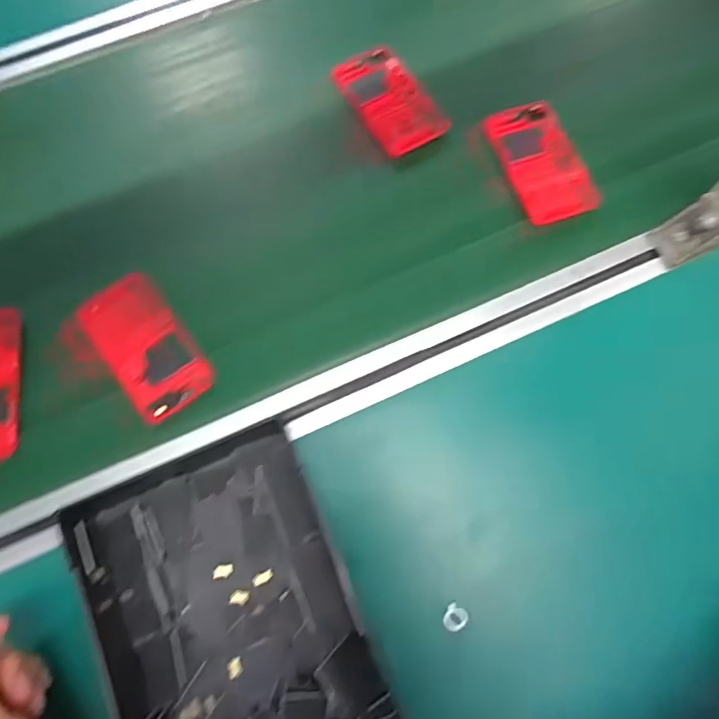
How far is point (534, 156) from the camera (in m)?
0.470
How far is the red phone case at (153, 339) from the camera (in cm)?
43.3
